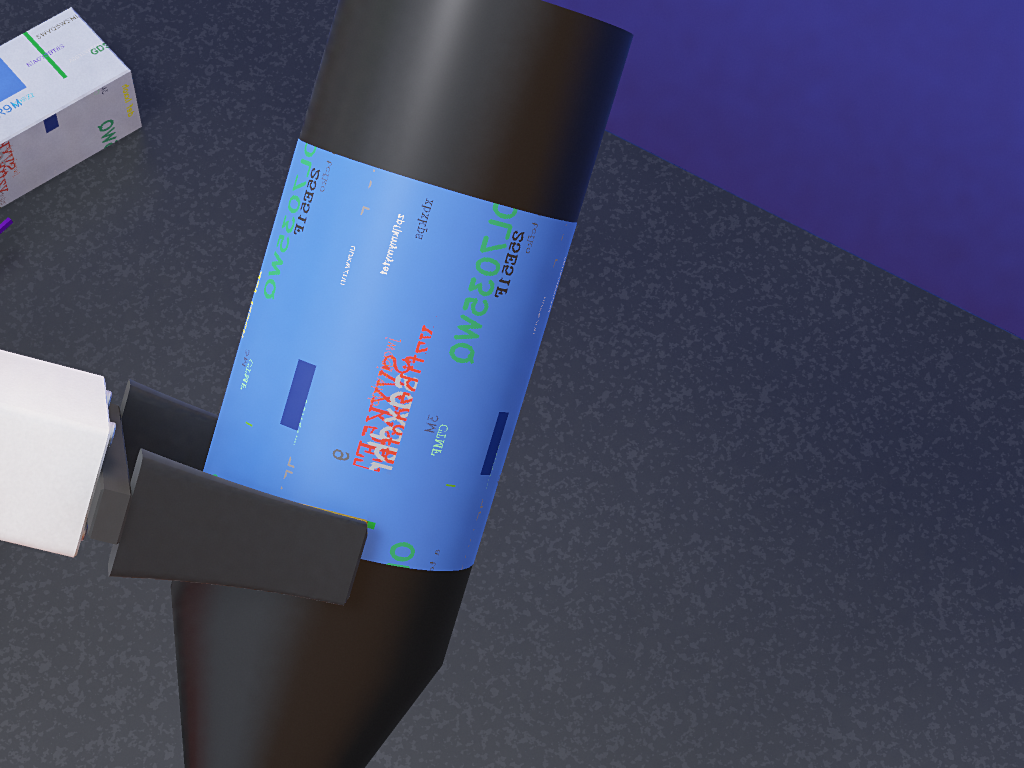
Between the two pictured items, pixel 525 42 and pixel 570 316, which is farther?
pixel 570 316

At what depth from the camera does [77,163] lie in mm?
906

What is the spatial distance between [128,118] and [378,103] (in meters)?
0.50

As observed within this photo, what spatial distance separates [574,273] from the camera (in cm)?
88.0

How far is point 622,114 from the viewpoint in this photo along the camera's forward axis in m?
1.13

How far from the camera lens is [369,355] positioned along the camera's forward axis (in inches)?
16.94

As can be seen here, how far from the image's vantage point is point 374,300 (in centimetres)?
42.9

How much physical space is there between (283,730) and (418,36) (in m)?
0.14

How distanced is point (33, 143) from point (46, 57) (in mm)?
38

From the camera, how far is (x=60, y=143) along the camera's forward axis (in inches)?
35.04

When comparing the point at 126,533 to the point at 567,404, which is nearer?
the point at 126,533

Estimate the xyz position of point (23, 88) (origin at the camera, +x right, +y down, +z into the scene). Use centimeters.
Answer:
(-19.6, -11.8, 88.1)

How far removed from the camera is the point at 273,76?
93.4cm

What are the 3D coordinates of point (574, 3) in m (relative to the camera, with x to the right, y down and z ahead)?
(0.031, -0.188, 1.085)

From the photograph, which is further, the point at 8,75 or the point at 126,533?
the point at 8,75

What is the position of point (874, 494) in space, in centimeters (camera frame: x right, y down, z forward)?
(13.6, 4.2, 82.6)

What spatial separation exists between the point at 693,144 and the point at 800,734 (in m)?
0.42

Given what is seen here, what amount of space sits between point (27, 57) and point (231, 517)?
51.5 cm

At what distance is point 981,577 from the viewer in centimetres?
80.8

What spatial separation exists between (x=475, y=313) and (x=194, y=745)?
0.360ft

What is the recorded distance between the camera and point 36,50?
89.2cm
